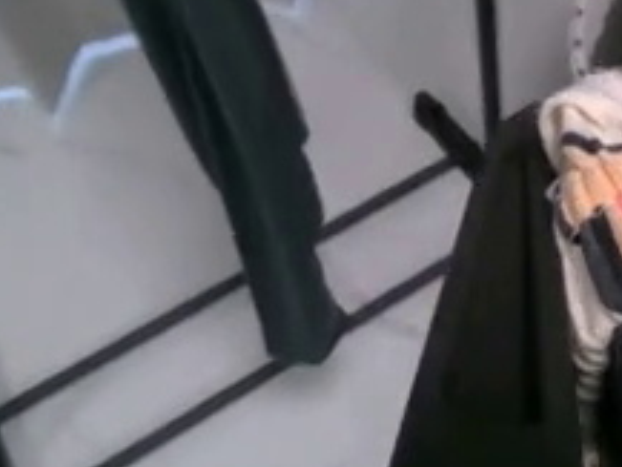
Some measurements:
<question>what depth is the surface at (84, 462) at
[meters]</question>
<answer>Approx. 1.173m.</answer>
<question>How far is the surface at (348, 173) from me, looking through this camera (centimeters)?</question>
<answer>Approx. 133.8cm.</answer>
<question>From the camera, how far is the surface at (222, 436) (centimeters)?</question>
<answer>Approx. 115.6cm.</answer>
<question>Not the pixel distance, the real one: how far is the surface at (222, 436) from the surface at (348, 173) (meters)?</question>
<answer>Approx. 0.404m.</answer>
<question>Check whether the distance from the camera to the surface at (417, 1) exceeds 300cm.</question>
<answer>No.</answer>
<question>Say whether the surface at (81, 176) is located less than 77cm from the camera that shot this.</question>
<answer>No.</answer>
